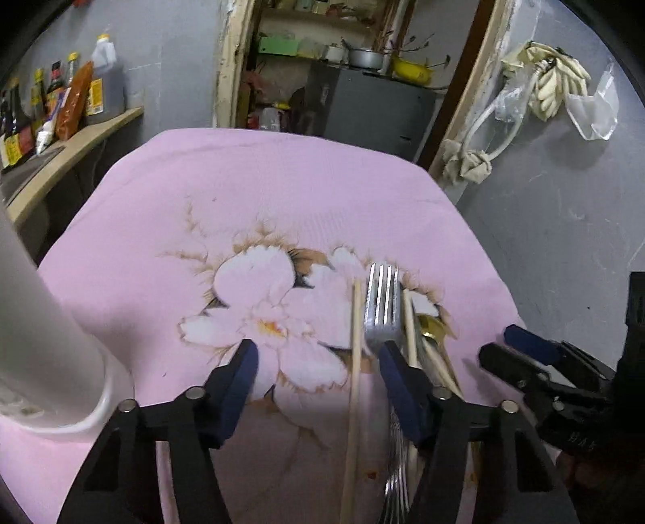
Query: which one is more distant the silver four-tined metal fork at (x=381, y=302) or the pale wooden chopsticks at (x=355, y=355)
Result: the silver four-tined metal fork
Query: For the log: distance between the silver four-tined metal fork at (x=381, y=302) and the pink flowered tablecloth at (x=282, y=181)?
Result: 153 mm
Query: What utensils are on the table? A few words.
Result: Fork, chopsticks, gold-coloured spoon
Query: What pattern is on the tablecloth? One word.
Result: Floral
Query: Which is nearer to us in this shot, point (x=319, y=232) or the pink flowered tablecloth at (x=282, y=181)?
Result: point (x=319, y=232)
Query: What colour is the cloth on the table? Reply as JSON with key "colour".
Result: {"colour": "pink"}
Query: Distance, the gold-coloured spoon at (x=431, y=327) to the pale wooden chopsticks at (x=355, y=355)?
Result: 67 mm
